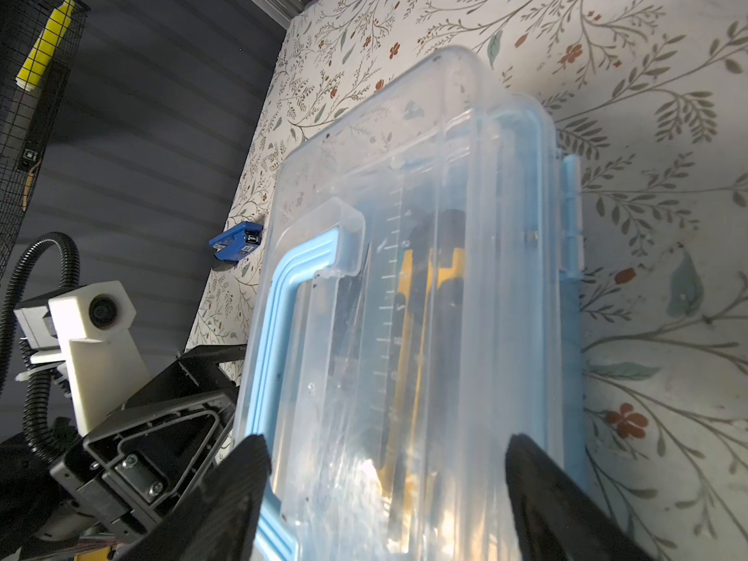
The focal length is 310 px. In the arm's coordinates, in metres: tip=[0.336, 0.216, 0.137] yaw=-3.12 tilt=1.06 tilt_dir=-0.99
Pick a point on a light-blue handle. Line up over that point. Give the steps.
Light-blue handle: pixel (311, 258)
Going straight down, the gripper lands at: (533, 427)
Offset right in the picture ~ -0.057 m
Offset up in the picture ~ 0.079 m
Picture right, in the arm's axes = (cos(yaw), sin(yaw)) = (cos(-3.12), sin(-3.12)) = (-1.000, -0.022)
Picture up, in the arm's axes = (-sin(yaw), cos(yaw)) = (0.022, -1.000)
Move = offset right * picture right + offset up * picture up = -0.057 * (-1.000, -0.022) + 0.079 * (0.022, -1.000) = (0.059, -0.078) m
Goal = tip + move = (0.336, 0.216) + (0.059, -0.078) = (0.395, 0.138) m
Distance to move = sqrt(0.059**2 + (-0.078)**2) = 0.098 m
Lined up before the move (within 0.02 m)? 0.098 >= 0.02, so no
